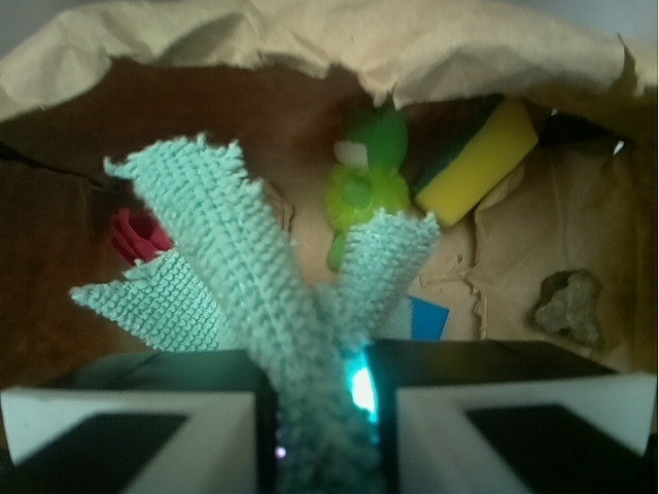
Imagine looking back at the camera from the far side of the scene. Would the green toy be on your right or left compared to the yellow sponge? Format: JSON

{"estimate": "right"}

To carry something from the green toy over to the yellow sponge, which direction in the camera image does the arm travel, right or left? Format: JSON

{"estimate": "right"}

